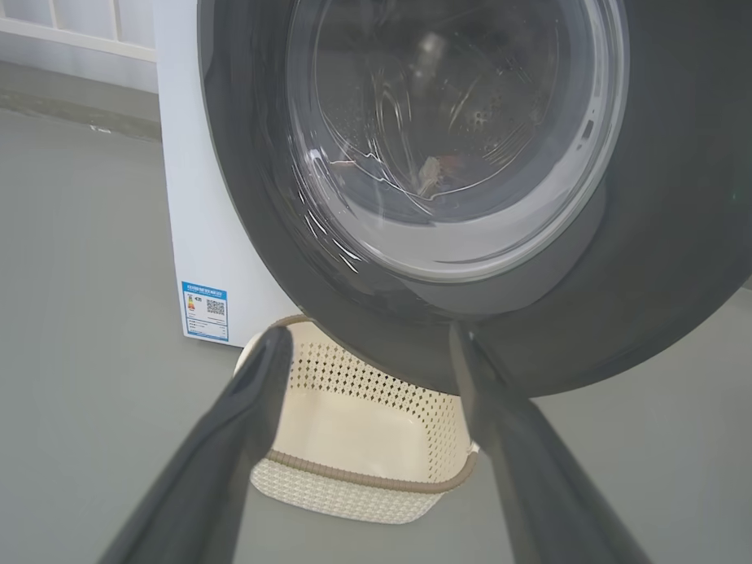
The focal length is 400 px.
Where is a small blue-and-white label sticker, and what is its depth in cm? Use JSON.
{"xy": [203, 298], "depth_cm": 55.3}
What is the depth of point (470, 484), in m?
0.53
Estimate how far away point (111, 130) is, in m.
1.06
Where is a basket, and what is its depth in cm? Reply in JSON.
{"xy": [373, 451], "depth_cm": 54.4}
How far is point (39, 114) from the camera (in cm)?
105.1
